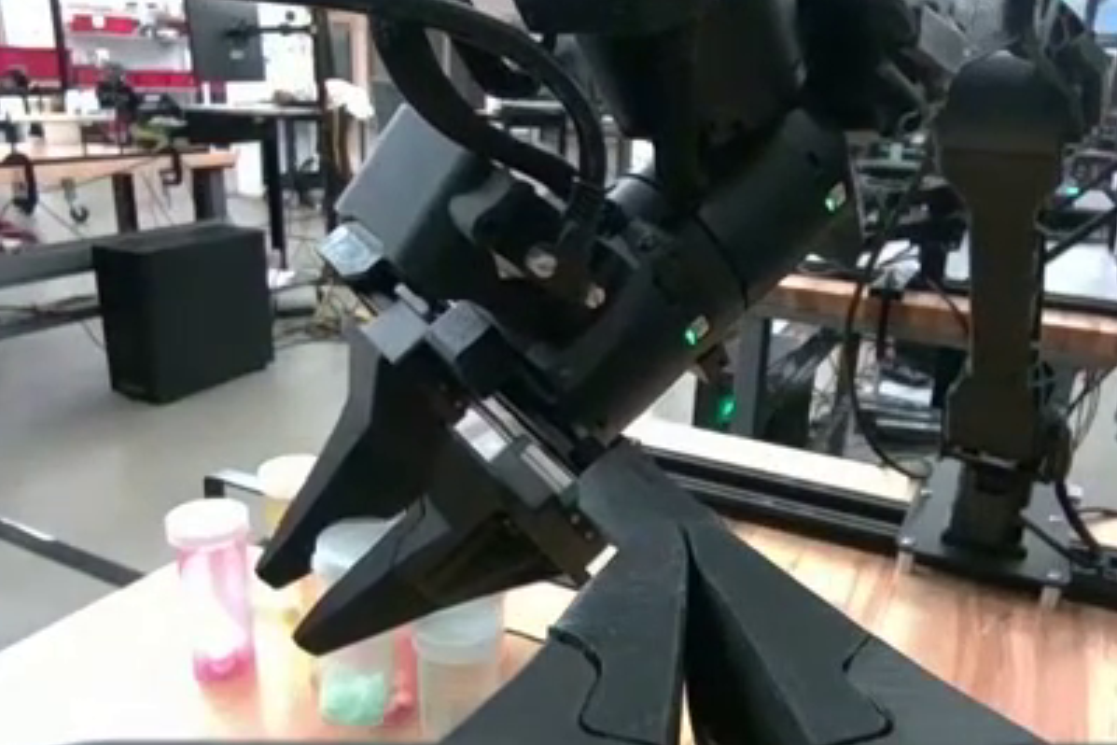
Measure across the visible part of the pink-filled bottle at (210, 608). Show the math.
Real size ≈ 6.6 cm
Edge pixels: (206, 499), (214, 678)
Apparent size = √((214 - 206)² + (678 - 499)²) = 179 px
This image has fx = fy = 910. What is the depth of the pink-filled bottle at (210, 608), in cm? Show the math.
Depth = focal length · real size / apparent size = 910 · 6.6 / 179 = 33.6 cm
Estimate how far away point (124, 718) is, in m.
0.304
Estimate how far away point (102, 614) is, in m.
0.357
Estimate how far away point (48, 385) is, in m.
3.347
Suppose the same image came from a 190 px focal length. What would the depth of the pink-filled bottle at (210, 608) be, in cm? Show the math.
Depth = focal length · real size / apparent size = 190 · 6.6 / 179 = 7.0 cm
